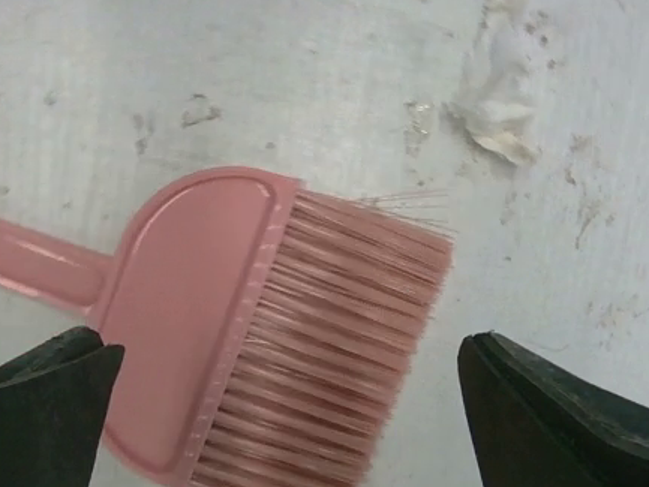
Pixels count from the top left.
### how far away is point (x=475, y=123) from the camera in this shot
23.1 cm.

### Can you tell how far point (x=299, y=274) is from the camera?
24.0 cm.

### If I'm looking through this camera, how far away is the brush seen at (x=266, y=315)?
24.0 cm.

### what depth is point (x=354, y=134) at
24.0 cm.

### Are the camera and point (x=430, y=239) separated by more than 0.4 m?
No.

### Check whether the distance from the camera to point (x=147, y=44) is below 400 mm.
Yes.

